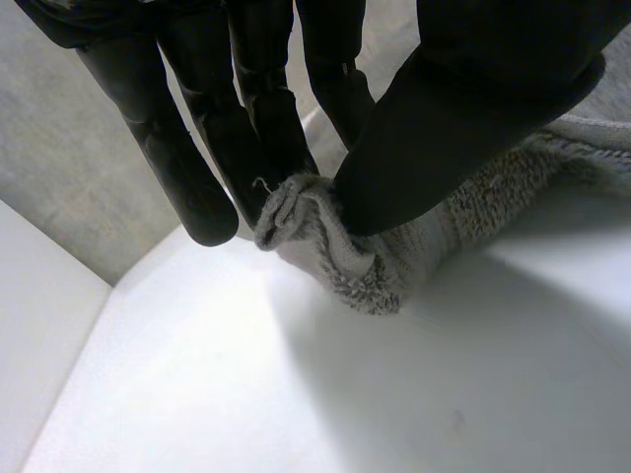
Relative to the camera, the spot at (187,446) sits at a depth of 18.0 cm.
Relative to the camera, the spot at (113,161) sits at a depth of 58.3 cm.
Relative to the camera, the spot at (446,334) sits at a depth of 13.2 cm.
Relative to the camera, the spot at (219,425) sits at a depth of 17.6 cm.
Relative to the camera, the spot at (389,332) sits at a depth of 15.0 cm.
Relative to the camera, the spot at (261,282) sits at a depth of 26.0 cm.
